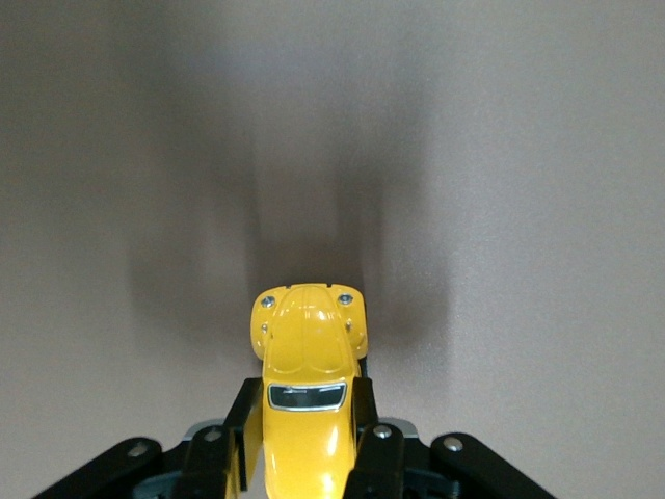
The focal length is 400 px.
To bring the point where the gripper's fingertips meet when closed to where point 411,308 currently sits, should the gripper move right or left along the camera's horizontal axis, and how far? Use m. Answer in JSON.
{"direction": "right", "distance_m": 0.044}

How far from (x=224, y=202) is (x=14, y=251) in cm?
10.1

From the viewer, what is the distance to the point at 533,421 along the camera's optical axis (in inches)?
7.08

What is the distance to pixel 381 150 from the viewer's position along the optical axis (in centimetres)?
16.7

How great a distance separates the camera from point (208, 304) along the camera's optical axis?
0.589ft

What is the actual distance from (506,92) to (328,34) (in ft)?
0.25

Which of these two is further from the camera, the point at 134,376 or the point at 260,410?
the point at 134,376

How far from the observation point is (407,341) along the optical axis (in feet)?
0.58

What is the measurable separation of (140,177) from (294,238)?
7.2 centimetres

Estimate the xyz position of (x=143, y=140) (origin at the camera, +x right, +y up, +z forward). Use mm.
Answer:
(-82, 47, 171)

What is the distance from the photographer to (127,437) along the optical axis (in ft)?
0.63

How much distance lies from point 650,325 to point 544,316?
45 mm

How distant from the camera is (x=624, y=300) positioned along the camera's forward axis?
0.560 feet

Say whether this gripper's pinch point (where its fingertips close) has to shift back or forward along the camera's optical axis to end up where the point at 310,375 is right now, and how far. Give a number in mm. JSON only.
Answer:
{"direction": "back", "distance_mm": 19}

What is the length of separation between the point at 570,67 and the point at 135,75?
17.8 cm

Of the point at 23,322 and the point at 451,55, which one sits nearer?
the point at 451,55

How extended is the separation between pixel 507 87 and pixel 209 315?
0.522 ft

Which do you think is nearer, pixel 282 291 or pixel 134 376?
pixel 282 291

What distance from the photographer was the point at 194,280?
0.585 ft

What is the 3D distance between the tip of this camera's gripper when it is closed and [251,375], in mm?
33

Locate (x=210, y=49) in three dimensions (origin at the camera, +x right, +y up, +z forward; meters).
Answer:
(-0.051, 0.083, 0.164)

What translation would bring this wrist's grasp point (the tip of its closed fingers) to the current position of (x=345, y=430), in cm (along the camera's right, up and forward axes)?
(1.5, -0.4, -2.3)

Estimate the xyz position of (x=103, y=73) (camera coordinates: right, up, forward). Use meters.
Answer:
(-0.098, 0.075, 0.168)

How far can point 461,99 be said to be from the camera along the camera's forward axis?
0.534 ft

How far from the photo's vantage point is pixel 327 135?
16.7 cm
